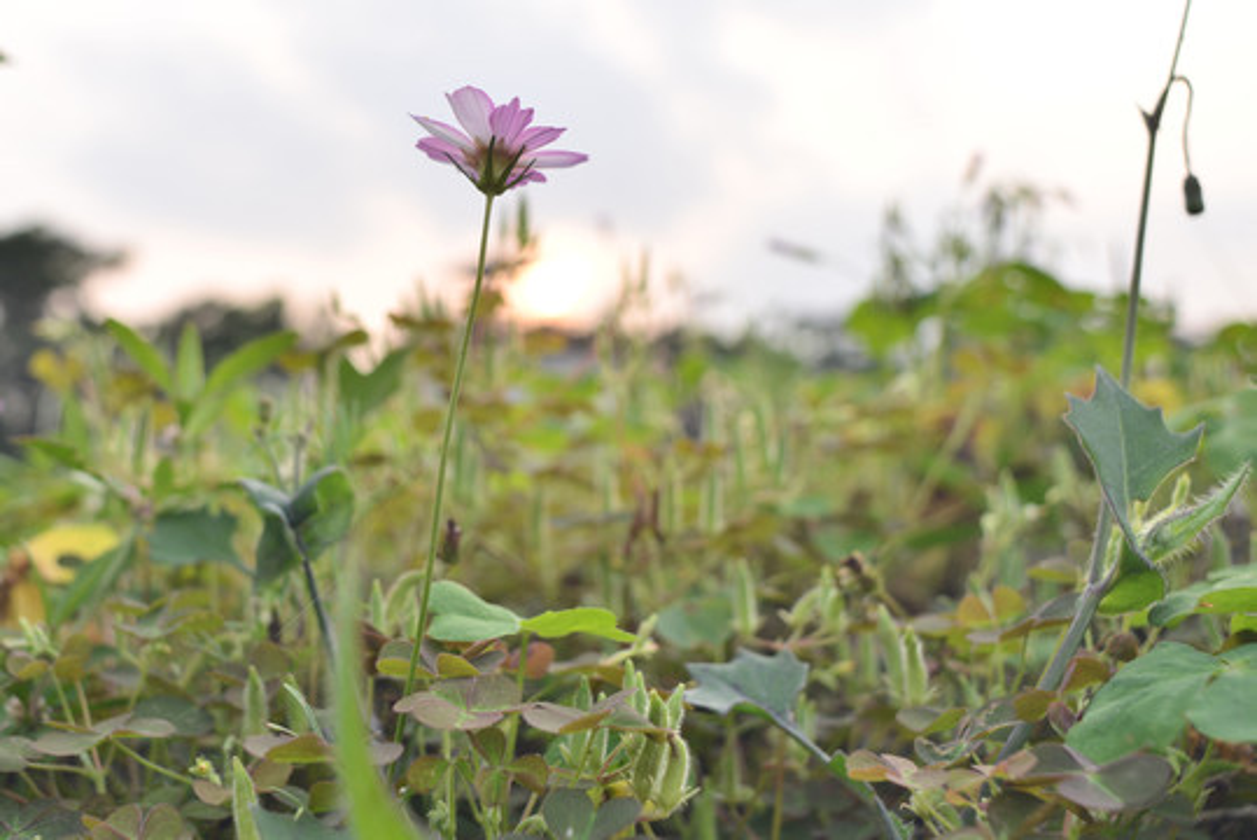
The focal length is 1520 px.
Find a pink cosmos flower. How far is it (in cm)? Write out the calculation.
Pixel: (493, 143)
Edges: (411, 115), (584, 162)
Apparent span = √((584 − 411)² + (162 − 115)²) = 179 px
Real span ≈ 3.6 cm
Distance from the camera = focal length × real span ÷ apparent span = 1520 × 3.6 ÷ 179 = 30.6 cm
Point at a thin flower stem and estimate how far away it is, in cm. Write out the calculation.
Pixel: (444, 460)
Edges: (397, 740), (490, 194)
Apparent span = √((490 − 397)² + (740 − 194)²) = 554 px
Real span ≈ 10.6 cm
Distance from the camera = focal length × real span ÷ apparent span = 1520 × 10.6 ÷ 554 = 29.1 cm
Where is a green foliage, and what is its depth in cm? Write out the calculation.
Pixel: (1127, 449)
Edges: (1099, 369), (1150, 565)
Apparent span = √((1150 − 1099)² + (565 − 369)²) = 203 px
Real span ≈ 4.4 cm
Distance from the camera = focal length × real span ÷ apparent span = 1520 × 4.4 ÷ 203 = 32.9 cm
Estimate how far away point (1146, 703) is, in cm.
29.7
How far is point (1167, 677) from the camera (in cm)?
30.2
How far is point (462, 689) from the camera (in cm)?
32.7
